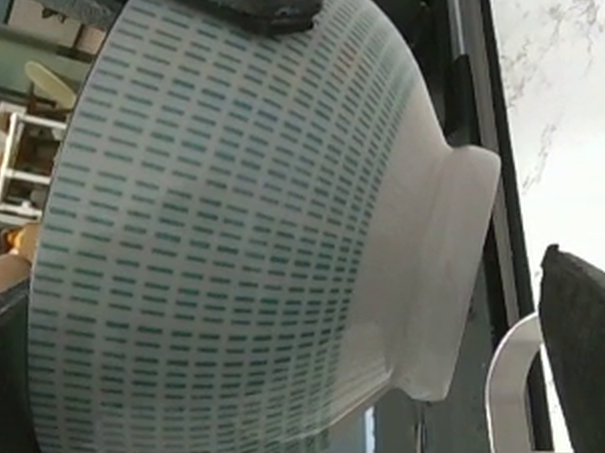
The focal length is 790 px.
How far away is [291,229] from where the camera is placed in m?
0.11

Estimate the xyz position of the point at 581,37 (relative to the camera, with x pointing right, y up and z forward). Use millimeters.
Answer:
(145, 98, 396)

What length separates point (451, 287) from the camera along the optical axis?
0.13 metres

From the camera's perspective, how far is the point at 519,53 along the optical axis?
443 millimetres

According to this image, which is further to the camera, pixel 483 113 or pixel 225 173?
pixel 483 113

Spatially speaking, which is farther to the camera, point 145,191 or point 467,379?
point 467,379

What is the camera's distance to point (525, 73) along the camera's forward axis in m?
0.43

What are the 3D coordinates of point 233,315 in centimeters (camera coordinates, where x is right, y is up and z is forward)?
(-1.0, -1.2, 11.3)

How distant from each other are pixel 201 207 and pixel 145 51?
23 mm

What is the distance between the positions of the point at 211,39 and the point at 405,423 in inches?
15.27

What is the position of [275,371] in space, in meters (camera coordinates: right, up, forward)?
(-0.004, -0.021, 0.119)

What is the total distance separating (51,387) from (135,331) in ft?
0.05

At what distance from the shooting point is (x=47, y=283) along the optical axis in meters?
0.11

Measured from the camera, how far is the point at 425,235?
0.428 ft

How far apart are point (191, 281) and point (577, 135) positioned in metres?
0.32

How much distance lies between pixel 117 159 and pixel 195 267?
0.060 feet

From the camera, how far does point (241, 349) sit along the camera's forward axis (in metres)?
0.12

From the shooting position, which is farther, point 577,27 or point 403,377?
point 577,27

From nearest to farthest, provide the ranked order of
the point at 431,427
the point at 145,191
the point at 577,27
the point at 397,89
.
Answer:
1. the point at 145,191
2. the point at 397,89
3. the point at 577,27
4. the point at 431,427

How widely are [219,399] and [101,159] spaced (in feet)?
0.13

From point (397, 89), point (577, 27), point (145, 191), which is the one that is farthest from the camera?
point (577, 27)

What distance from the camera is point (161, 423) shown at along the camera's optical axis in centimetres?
11.6

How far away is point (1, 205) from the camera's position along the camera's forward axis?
4.04 m
